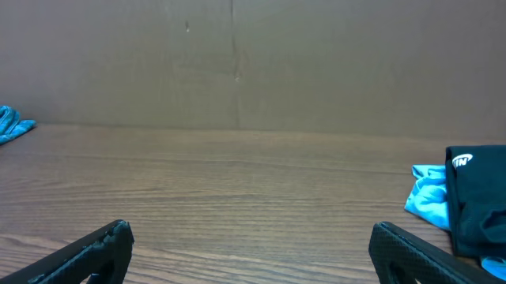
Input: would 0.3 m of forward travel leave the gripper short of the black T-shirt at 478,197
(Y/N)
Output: N
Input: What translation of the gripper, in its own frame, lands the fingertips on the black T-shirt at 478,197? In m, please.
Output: It's 0.262 m to the right, 0.110 m down and 0.169 m forward.
